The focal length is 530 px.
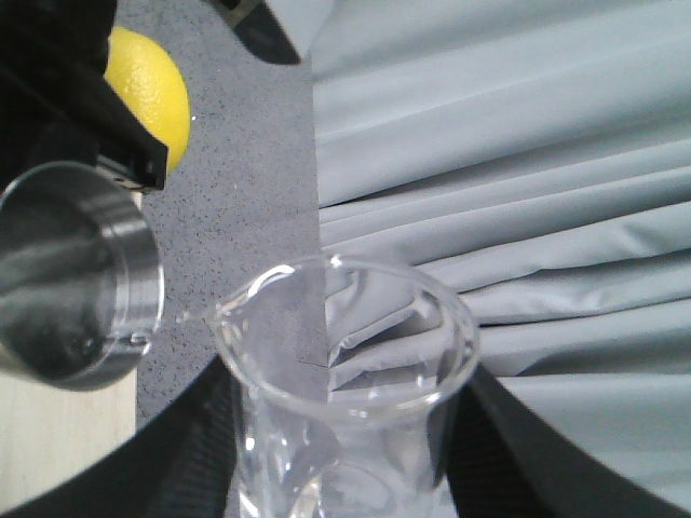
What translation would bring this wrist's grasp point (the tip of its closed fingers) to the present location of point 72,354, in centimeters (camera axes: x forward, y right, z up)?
(0.1, -6.2, 0.8)

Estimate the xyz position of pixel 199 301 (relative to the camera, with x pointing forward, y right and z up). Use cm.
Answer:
(41.7, -11.8, -4.3)

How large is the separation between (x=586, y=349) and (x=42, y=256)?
51.0 centimetres

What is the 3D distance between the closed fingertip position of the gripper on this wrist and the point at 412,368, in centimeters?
1.7

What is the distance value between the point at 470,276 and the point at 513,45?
328 mm

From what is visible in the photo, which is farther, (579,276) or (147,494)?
(579,276)

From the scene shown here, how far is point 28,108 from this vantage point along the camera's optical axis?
0.453 ft

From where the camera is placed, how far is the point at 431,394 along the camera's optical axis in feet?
0.312

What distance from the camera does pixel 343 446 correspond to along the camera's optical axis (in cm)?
8.9

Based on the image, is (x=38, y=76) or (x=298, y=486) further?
(x=38, y=76)

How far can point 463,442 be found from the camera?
0.100m

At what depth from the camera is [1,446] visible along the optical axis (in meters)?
0.234

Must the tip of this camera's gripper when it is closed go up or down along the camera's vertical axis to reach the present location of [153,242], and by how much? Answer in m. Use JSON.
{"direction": "up", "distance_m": 0.033}

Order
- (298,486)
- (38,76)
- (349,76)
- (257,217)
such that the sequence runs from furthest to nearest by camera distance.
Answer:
(349,76)
(257,217)
(38,76)
(298,486)

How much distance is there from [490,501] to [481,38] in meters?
0.712

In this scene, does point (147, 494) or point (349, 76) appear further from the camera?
point (349, 76)

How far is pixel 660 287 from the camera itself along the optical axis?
20.04 inches

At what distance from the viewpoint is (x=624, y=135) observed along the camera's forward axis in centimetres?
59.9

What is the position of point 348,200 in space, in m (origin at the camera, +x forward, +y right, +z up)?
(0.693, -0.001, 0.062)

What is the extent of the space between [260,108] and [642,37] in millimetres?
444

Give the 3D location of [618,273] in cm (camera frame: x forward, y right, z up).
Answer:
(54.2, 27.4, -2.7)

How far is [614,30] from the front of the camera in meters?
0.643

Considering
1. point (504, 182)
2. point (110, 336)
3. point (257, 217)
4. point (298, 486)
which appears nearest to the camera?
point (298, 486)

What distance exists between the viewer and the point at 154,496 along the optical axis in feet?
0.214

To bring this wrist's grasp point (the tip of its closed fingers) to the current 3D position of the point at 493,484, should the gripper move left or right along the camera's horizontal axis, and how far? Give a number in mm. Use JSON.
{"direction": "right", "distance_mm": 22}
